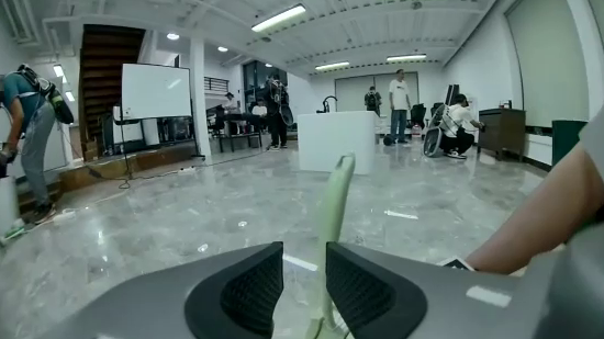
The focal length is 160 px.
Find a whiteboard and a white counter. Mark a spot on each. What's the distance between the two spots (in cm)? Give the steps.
Whiteboard: at (156, 91), depth ≈ 196.6 cm
White counter: at (335, 139), depth ≈ 144.7 cm
Gap across the image ≈ 276.3 cm
Depth gap = 196.6 - 144.7 = 51.9 cm
Straight-line distance = √(gap across the image² + depth gap²) = √(276.3² + 51.9²) = 281.1 cm
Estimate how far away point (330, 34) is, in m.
3.607
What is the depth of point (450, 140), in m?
1.825
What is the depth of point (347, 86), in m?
5.945
